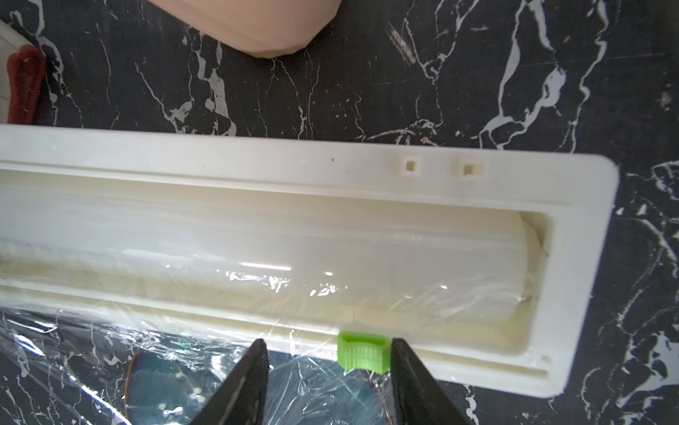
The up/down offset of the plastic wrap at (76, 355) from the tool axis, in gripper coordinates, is 13 cm down.
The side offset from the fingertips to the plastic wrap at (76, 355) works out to 24 cm left.
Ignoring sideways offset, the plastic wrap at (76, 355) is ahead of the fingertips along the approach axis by 8 cm.
